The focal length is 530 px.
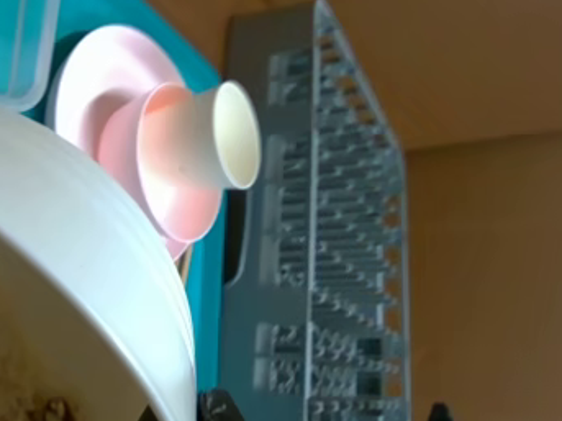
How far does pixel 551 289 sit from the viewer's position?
1.126 meters

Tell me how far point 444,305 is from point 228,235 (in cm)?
77.0

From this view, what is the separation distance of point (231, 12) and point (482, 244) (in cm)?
79.4

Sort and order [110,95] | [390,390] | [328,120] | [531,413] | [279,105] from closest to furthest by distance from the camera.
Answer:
[110,95], [279,105], [328,120], [390,390], [531,413]

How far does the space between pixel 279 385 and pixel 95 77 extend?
0.989ft

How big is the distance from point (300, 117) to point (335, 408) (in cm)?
44.4

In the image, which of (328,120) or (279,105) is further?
(328,120)

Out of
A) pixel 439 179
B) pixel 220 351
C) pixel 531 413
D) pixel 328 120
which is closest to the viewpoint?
pixel 220 351

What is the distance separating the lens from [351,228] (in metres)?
0.765

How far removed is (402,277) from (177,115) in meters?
0.662

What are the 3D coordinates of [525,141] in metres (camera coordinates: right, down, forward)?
(0.503, -0.143, 1.214)

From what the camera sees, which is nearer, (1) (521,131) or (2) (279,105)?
(2) (279,105)

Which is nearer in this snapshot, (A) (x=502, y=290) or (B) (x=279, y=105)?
(B) (x=279, y=105)

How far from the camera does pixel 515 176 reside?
120.3 centimetres

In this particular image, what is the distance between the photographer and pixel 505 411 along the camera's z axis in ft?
3.581

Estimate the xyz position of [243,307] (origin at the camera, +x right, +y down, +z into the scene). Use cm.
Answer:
(-3.7, 9.2, 50.6)

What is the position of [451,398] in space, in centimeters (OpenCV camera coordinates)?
(33.4, 37.8, 112.2)

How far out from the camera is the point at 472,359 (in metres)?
1.133

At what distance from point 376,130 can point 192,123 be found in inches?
22.10

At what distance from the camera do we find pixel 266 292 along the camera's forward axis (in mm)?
504

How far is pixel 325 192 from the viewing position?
775 millimetres

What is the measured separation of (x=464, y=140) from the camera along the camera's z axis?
1193mm

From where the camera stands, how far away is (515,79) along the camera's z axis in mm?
955
